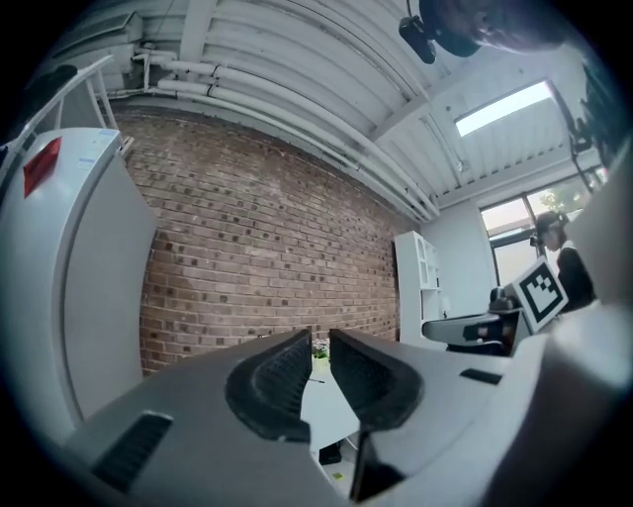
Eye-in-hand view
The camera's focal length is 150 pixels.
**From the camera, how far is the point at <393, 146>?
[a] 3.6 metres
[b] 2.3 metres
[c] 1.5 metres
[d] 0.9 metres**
c

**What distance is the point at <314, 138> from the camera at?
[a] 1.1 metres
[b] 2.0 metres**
a

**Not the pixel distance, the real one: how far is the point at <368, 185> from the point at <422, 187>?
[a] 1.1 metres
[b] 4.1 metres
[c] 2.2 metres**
a

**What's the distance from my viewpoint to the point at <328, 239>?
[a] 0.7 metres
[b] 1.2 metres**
b

